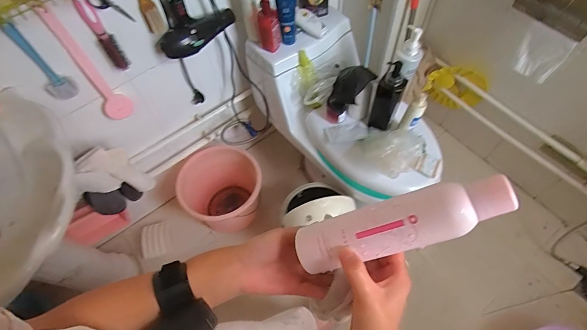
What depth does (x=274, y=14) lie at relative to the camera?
0.955 metres

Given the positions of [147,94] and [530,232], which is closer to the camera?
[147,94]

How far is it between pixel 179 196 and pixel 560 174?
148.6cm

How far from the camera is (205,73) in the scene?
1118 millimetres

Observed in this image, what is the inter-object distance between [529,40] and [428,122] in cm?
73.0

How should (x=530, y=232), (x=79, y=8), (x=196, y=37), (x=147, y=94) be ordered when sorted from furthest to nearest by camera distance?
(x=530, y=232) > (x=147, y=94) > (x=196, y=37) > (x=79, y=8)

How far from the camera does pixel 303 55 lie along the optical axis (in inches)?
41.83

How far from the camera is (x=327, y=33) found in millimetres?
1086

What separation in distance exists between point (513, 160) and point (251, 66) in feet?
3.874

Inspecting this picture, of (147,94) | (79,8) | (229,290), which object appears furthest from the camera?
(147,94)

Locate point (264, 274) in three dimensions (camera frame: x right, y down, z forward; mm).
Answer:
(-33, 127, 390)

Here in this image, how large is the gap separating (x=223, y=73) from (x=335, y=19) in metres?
0.417

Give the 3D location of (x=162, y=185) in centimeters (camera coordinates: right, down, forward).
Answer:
(-52.0, 7.9, 134.0)

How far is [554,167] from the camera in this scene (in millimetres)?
1306

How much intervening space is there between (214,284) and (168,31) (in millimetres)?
777

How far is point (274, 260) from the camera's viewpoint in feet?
1.286

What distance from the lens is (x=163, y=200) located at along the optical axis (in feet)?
4.707

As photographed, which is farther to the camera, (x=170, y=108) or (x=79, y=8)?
(x=170, y=108)

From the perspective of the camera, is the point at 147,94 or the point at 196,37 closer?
the point at 196,37

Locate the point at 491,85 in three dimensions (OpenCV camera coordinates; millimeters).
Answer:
(778, -311, 1327)

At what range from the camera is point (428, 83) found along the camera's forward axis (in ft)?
4.727

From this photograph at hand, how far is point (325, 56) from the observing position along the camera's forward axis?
1130mm

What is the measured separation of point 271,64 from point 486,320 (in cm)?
126.8
